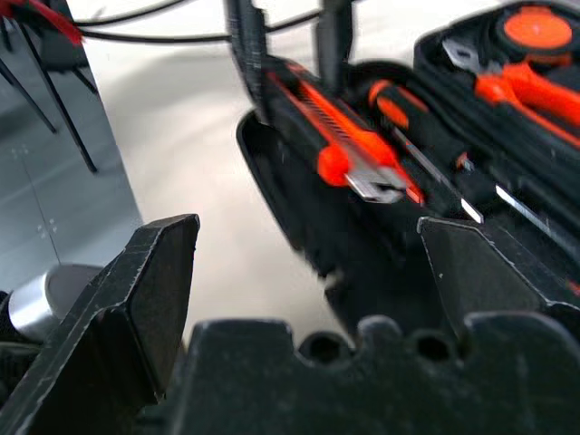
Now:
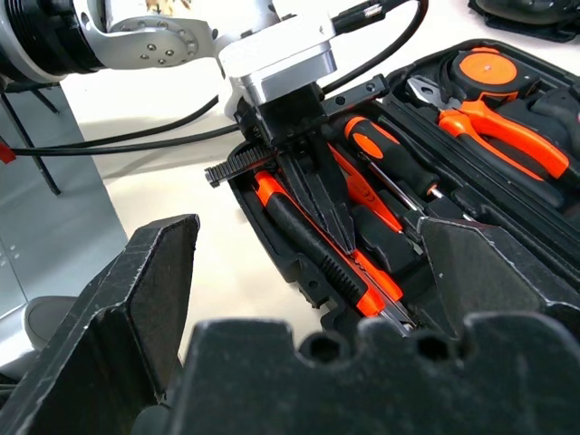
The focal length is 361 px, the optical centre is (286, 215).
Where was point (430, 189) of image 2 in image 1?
[460, 160]
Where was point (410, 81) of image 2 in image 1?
[444, 44]
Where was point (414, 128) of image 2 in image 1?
[446, 93]
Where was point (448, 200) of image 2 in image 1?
[479, 172]
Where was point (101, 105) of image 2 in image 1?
[123, 71]
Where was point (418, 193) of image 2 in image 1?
[446, 163]
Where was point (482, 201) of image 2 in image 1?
[520, 173]
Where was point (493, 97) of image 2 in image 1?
[541, 61]
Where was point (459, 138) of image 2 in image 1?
[498, 105]
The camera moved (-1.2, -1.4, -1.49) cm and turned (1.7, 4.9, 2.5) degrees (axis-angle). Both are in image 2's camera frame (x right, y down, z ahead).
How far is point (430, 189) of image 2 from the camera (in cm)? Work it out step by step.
In image 1: (460, 160)
Lens distortion: small
Without the rotation = (460, 160) rotated by (-1.7, -4.9, -2.5) degrees = (421, 166)
Parallax in y = 166 - 189 = -23 px
Pixels from centre = 166 - 215 = -49 px
Depth = (focal length * move down - pixels from centre * move ahead) / parallax = (361 * (-1.4) - (-49) * (-1.49)) / (-23) = (-505.4 - 73.01) / (-23) = -578.41 / (-23) = 25.1 cm
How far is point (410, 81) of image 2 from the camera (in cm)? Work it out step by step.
In image 1: (444, 44)
Lens distortion: small
Without the rotation = (444, 44) rotated by (-1.7, -4.9, -2.5) degrees = (400, 56)
Parallax in y = 56 - 81 = -25 px
Pixels from centre = 56 - 215 = -159 px
Depth = (focal length * move down - pixels from centre * move ahead) / parallax = (361 * (-1.4) - (-159) * (-1.49)) / (-25) = (-505.4 - 236.91) / (-25) = -742.31 / (-25) = 29.7 cm
